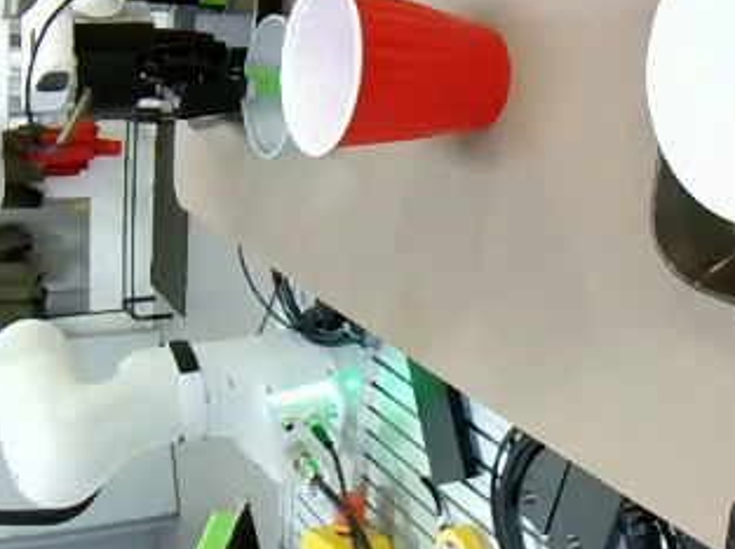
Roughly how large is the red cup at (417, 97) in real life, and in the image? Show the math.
Actual span ~ 13.0 cm
Endpoints: (283, 52), (492, 122)
Span in pixels = sqrt((492 - 283)**2 + (122 - 52)**2) = 220 px
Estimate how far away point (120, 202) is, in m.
4.226
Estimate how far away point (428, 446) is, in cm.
82.4
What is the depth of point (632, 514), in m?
0.614
